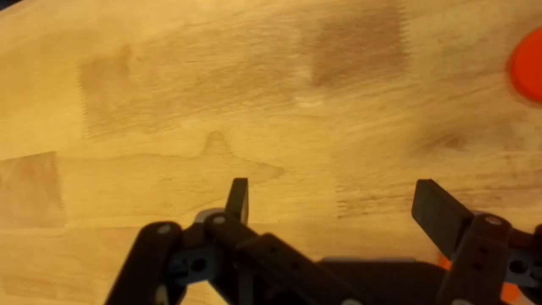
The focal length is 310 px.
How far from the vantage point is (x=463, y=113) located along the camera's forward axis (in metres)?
0.169

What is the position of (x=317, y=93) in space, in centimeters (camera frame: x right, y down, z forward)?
(2.9, -3.9, 19.9)

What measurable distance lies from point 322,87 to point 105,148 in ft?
0.657

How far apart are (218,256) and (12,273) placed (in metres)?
0.377

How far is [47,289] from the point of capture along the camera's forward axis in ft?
1.084

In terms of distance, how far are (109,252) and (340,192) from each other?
0.224m

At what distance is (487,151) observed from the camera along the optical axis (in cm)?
16.7

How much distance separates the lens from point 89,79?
0.908ft

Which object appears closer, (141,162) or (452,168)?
(452,168)

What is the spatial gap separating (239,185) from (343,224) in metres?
0.088

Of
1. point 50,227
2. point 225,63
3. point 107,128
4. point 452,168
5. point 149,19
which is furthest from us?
point 50,227

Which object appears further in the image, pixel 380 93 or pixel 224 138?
pixel 224 138

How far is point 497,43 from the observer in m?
0.161

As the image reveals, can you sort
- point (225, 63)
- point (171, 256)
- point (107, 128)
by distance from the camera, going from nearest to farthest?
point (171, 256) < point (225, 63) < point (107, 128)

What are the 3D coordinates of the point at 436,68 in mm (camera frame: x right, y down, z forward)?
(91, -47, 172)

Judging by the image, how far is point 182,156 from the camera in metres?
0.245

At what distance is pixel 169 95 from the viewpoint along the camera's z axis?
24.4 centimetres

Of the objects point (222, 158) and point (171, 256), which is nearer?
point (171, 256)

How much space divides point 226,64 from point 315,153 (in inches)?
3.56

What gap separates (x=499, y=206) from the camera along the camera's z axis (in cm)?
16.7

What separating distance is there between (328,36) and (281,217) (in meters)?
0.123

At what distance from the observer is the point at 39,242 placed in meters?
0.329

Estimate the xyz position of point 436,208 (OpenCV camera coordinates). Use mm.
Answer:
(73, 24, 139)
